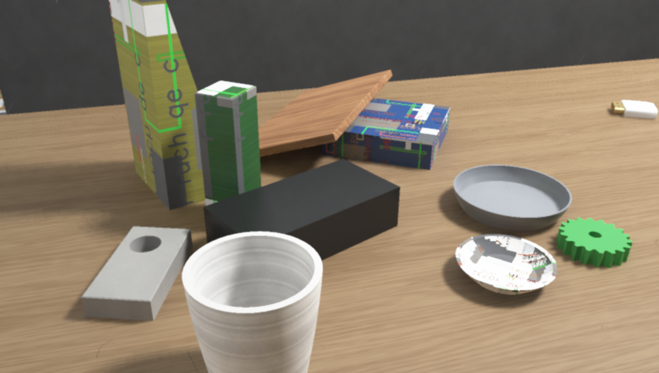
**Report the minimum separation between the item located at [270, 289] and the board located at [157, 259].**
0.044 m

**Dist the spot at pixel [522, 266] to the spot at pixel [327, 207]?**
0.113 m

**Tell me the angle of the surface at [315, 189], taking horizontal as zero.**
0 deg

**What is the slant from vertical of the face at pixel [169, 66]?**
0 deg

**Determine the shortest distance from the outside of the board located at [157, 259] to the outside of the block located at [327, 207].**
0.009 m

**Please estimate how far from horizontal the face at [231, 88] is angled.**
0 deg

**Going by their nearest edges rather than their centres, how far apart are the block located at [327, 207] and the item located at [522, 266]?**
0.048 m

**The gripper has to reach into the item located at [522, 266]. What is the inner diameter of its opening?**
0.049 m

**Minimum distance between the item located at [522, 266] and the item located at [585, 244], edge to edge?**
0.019 m

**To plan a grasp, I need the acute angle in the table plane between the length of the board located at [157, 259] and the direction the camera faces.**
5 deg

